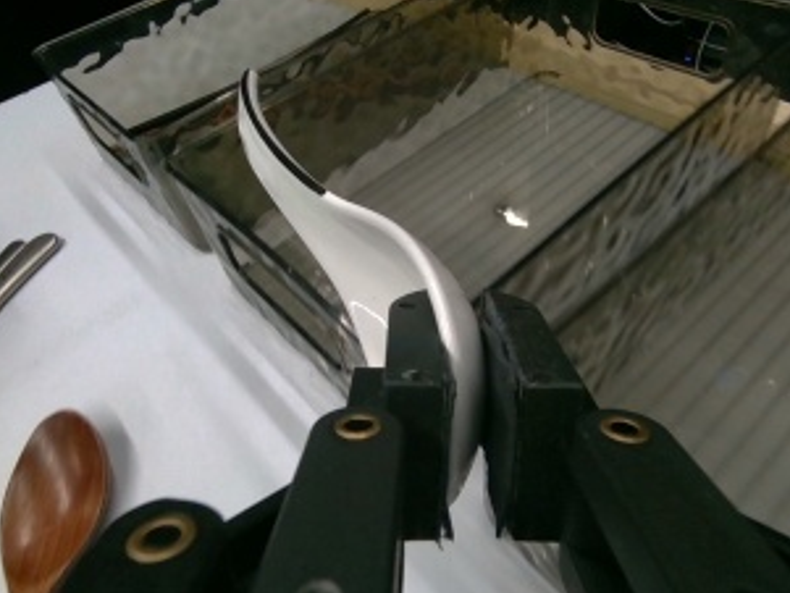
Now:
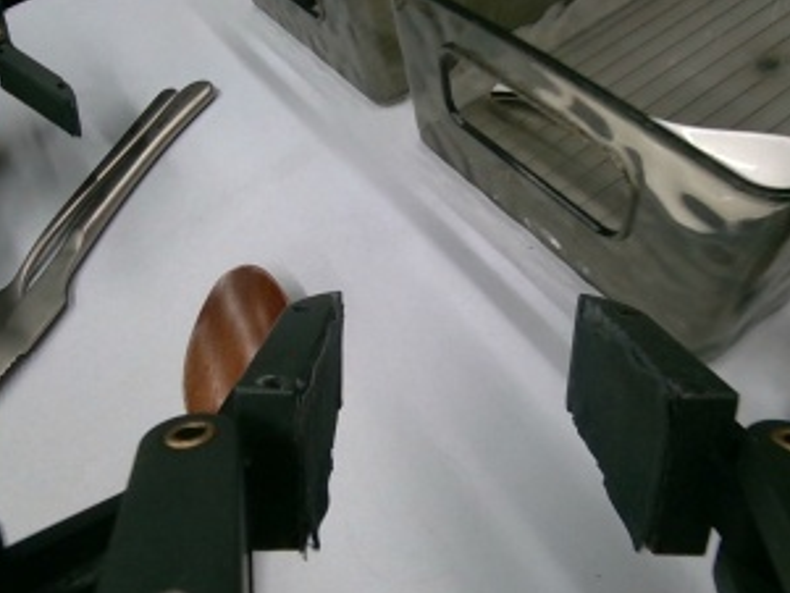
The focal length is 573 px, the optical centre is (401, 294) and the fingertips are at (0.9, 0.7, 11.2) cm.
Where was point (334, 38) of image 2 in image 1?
[158, 200]
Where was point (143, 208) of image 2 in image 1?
out of view
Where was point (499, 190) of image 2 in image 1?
[283, 329]
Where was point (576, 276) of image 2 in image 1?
[340, 395]
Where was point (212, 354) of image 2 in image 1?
[28, 492]
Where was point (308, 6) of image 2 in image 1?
[135, 173]
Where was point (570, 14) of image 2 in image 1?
[356, 171]
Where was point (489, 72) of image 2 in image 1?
[245, 250]
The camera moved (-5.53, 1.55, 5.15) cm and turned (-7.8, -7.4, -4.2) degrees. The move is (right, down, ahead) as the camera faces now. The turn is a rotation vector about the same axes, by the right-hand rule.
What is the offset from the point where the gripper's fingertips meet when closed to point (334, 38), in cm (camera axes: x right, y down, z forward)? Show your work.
In image 1: (158, 200)
Lens distortion: small
With the camera's turn undone = (158, 200) rotated by (7.8, 7.4, 4.2) degrees = (245, 109)
Disparity in x = 245 − 334 = -89 px
Pixels from centre = 245 − 401 = -156 px
Depth = (focal length × move right − pixels from centre × move ahead) ÷ disparity = (573 × (-5.53) − (-156) × 5.15) ÷ (-89) = (-3168.69 − (-803.4)) ÷ (-89) = -2365.29 ÷ (-89) = 26.6 cm
Right of the camera = (x − centre x) × depth ÷ focal length = (334 − 401) × 26.6 ÷ 573 = -3.1 cm
Down from the camera = (y − centre y) × depth ÷ focal length = (38 − 294) × 26.6 ÷ 573 = -11.9 cm
Offset = (right, down, depth) − fingertips = (-3.1, -11.9, 26.6) − (0.9, 0.7, 11.2) = (-4.0, -12.6, 15.4) cm
Between the fingers? no
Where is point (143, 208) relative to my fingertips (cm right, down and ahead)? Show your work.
In image 1: out of view, so can't triangulate
Depth by eye ≈ 26.4 cm
Right of the camera = (x − centre x) × depth ÷ focal length = (143 − 401) × 26.4 ÷ 573 = -11.9 cm
Down from the camera = (y − centre y) × depth ÷ focal length = (208 − 294) × 26.4 ÷ 573 = -4.0 cm
Offset = (right, down, depth) − fingertips = (-11.9, -4.0, 26.4) − (0.9, 0.7, 11.2) = (-12.8, -4.7, 15.2) cm
Between the fingers? no
